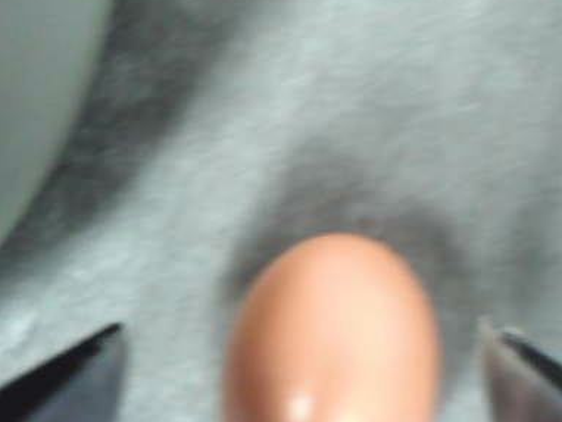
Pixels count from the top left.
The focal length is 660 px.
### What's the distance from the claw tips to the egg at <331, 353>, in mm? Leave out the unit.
14

